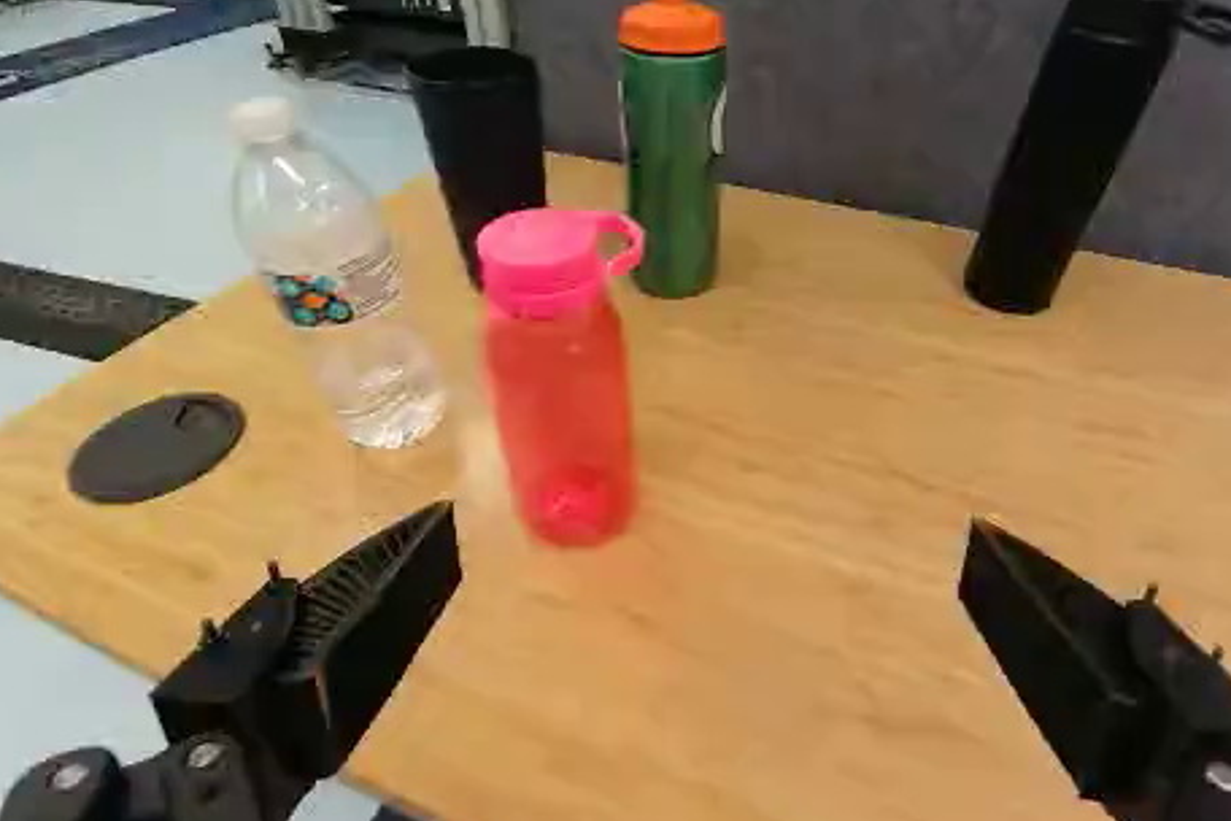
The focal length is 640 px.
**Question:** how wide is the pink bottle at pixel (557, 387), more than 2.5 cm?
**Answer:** yes

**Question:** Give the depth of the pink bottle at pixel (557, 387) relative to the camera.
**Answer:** approx. 28.5 cm

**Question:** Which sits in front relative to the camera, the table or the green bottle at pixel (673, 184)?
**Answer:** the table

